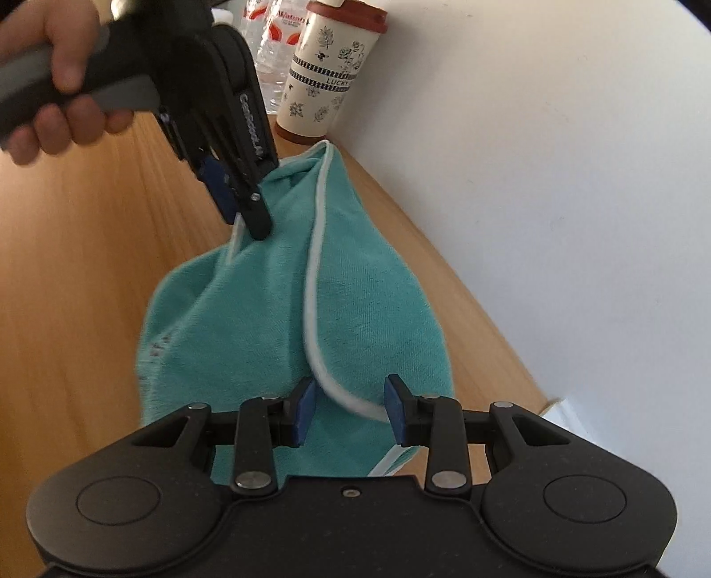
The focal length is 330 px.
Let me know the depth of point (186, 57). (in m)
0.089 meters

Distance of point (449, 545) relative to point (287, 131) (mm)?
408 millimeters

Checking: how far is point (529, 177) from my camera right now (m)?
0.235 meters

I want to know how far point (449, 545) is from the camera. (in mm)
41 millimeters

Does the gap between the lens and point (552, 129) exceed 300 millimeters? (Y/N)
N

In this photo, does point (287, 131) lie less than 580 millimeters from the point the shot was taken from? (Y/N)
Y

